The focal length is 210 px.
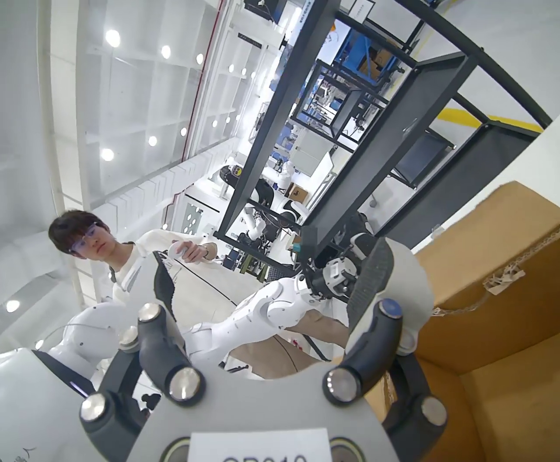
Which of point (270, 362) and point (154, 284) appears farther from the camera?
point (270, 362)

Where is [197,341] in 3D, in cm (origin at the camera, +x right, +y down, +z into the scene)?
(-20.1, 29.9, 55.8)

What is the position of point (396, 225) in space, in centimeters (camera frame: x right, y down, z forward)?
(54.9, -1.5, 92.1)

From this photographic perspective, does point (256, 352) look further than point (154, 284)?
Yes

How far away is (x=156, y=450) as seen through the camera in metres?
0.047

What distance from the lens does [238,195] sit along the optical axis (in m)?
0.684

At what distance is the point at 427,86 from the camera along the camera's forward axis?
1.756 ft

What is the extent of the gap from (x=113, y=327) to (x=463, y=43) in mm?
956

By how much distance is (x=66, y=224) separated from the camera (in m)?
0.707

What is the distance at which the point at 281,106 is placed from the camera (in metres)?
0.557

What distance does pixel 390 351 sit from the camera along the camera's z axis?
2.49 inches

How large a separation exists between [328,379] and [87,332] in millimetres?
532

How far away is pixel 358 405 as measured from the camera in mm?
54

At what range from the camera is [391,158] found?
0.535 m

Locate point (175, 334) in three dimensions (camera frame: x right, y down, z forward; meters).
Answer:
(-0.036, 0.039, 0.078)

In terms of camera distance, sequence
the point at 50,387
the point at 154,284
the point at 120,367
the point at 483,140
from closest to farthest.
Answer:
the point at 120,367
the point at 154,284
the point at 50,387
the point at 483,140

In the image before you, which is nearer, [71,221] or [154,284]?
[154,284]

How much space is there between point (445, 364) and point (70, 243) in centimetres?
105.9

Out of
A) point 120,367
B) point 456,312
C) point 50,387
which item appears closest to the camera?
point 120,367

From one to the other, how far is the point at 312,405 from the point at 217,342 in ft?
1.882

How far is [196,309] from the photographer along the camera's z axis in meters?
0.797

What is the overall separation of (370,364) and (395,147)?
61.6cm

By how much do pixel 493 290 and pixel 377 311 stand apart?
221 mm
